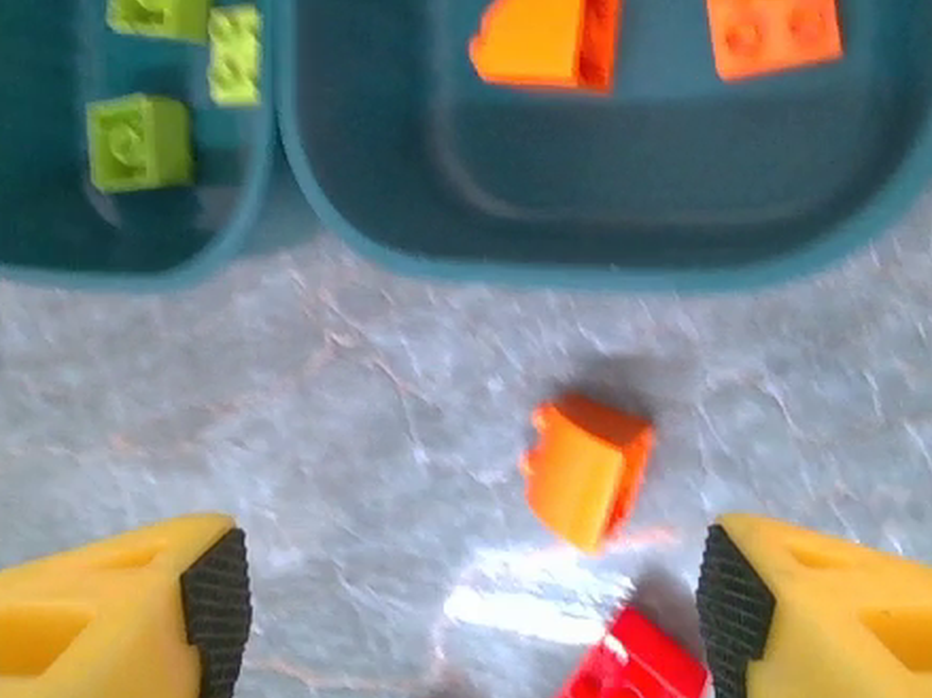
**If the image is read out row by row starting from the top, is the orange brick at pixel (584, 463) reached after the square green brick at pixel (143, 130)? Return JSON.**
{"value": "yes"}

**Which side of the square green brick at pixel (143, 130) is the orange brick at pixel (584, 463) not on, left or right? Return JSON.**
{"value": "left"}

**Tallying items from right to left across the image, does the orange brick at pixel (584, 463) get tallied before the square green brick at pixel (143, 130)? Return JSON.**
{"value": "yes"}

